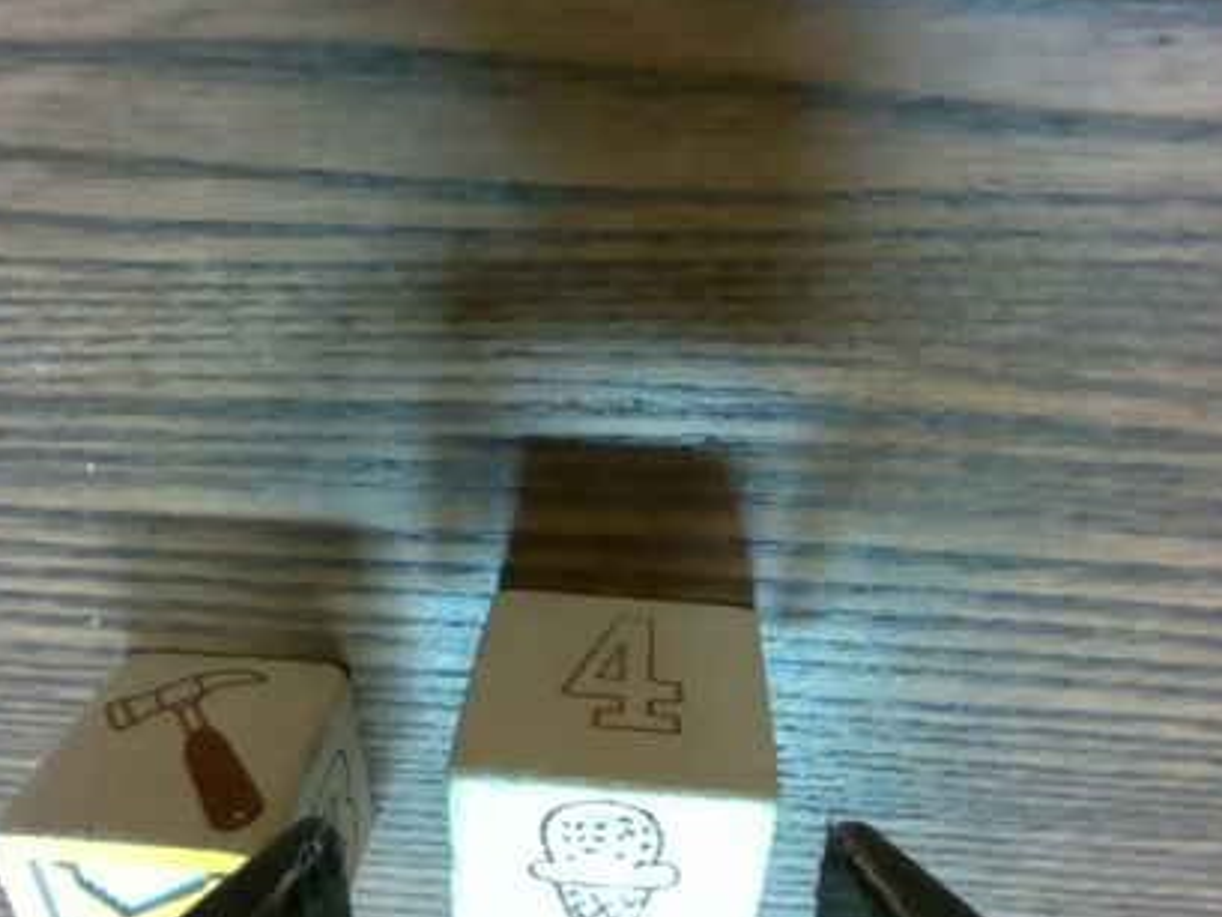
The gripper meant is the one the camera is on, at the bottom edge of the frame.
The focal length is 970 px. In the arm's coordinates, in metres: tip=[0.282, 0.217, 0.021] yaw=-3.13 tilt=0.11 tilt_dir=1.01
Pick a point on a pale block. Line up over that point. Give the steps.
Pale block: at (611, 754)
Going straight down, the gripper lands at: (574, 874)
Gap right in the picture ~ 0.003 m
Gap up in the picture ~ 0.014 m
Picture right, in the arm's axes = (cos(yaw), sin(yaw)) = (cos(-3.13), sin(-3.13)) = (-1.000, -0.012)
Picture up, in the arm's axes = (-sin(yaw), cos(yaw)) = (0.012, -1.000)
Move = gap right * picture right + gap up * picture up = 0.003 * (-1.000, -0.012) + 0.014 * (0.012, -1.000) = (-0.003, -0.014) m
Goal = tip + move = (0.282, 0.217) + (-0.003, -0.014) = (0.279, 0.203) m
Distance to move = sqrt((-0.003)**2 + (-0.014)**2) = 0.014 m
Already lined up (within 0.02 m)? 0.014 < 0.02, so yes
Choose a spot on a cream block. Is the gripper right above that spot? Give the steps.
Cream block: at (183, 790)
Going straight down, the gripper lands at: (574, 874)
Gap right in the picture ~ -0.042 m
Gap up in the picture ~ 0.002 m
Picture right, in the arm's axes = (cos(yaw), sin(yaw)) = (cos(-3.13), sin(-3.13)) = (-1.000, -0.012)
Picture up, in the arm's axes = (-sin(yaw), cos(yaw)) = (0.012, -1.000)
Move = gap right * picture right + gap up * picture up = -0.042 * (-1.000, -0.012) + 0.002 * (0.012, -1.000) = (0.042, -0.001) m
Goal = tip + move = (0.282, 0.217) + (0.042, -0.001) = (0.324, 0.216) m
Distance to move = sqrt(0.042**2 + (-0.001)**2) = 0.042 m
Lined up (within 0.02 m)? 0.042 >= 0.02, so no
